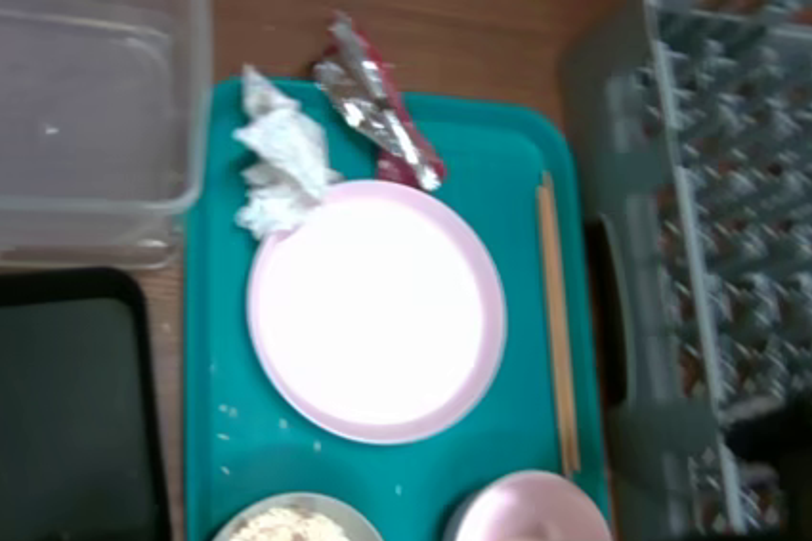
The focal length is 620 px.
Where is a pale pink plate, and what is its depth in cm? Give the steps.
Position in the image: (375, 308)
Edge pixels: (281, 394), (477, 239)
Apparent span = √((477 − 281)² + (394 − 239)²) = 250 px
Actual span ≈ 18.5 cm
Depth = focal length × actual span ÷ apparent span = 620 × 18.5 ÷ 250 = 45.9 cm
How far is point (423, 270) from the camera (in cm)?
46.4
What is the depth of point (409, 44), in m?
0.500
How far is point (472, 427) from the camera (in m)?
0.458
